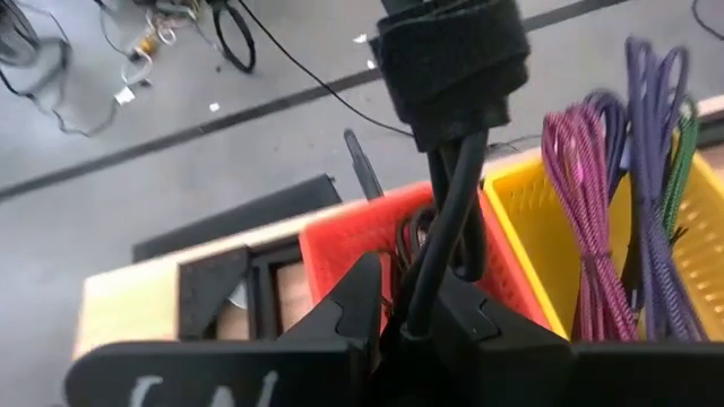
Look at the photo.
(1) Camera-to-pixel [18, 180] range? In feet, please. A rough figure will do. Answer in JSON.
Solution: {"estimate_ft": 6}
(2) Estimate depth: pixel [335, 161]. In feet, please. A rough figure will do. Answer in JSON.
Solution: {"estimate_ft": 4}
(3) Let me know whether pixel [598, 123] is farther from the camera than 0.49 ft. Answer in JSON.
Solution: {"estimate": true}
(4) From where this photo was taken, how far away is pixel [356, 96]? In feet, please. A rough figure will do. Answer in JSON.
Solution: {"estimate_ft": 5}
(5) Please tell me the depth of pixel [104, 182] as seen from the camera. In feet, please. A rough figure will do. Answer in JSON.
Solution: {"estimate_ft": 5}
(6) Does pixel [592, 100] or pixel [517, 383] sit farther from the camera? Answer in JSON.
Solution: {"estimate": "pixel [592, 100]"}
